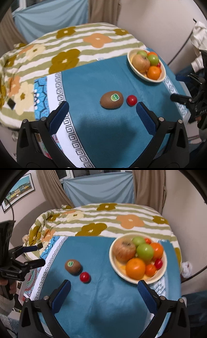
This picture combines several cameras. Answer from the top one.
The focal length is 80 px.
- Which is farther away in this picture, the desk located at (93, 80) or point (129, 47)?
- point (129, 47)
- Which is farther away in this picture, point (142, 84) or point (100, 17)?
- point (100, 17)
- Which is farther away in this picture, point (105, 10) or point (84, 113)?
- point (105, 10)
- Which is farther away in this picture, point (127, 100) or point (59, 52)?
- point (59, 52)
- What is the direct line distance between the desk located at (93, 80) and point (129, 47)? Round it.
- 61 centimetres
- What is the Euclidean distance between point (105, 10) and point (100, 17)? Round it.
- 17 centimetres
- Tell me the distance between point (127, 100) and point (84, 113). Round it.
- 13 centimetres
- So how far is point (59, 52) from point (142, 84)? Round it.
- 67 centimetres
